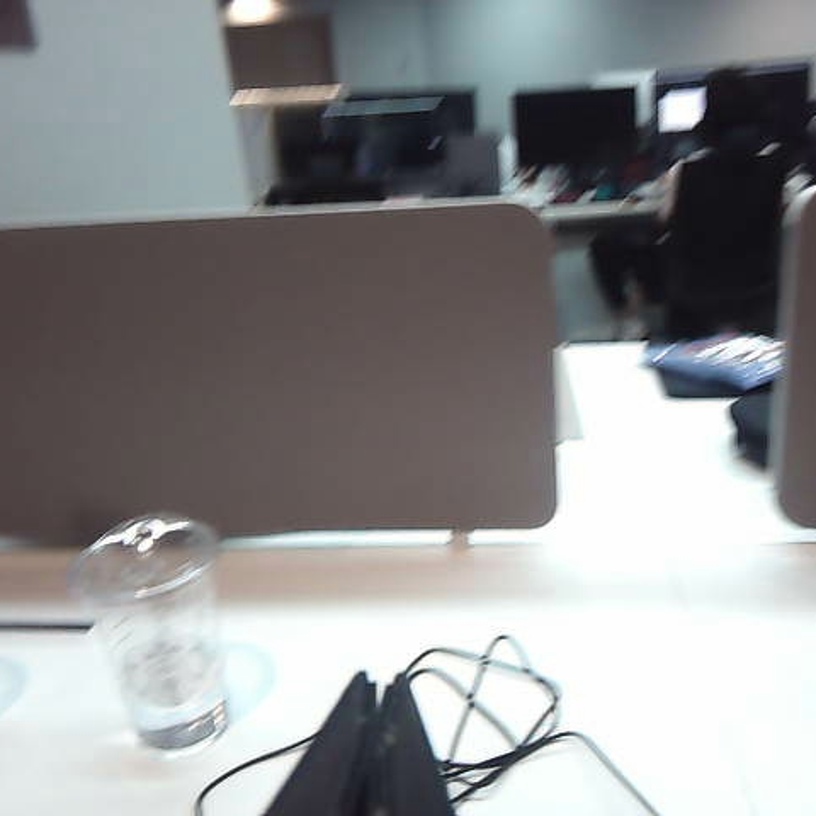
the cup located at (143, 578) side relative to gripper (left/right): left
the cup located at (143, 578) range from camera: 49.4 cm
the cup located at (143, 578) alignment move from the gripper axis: left by 19.7 cm and down by 27.1 cm
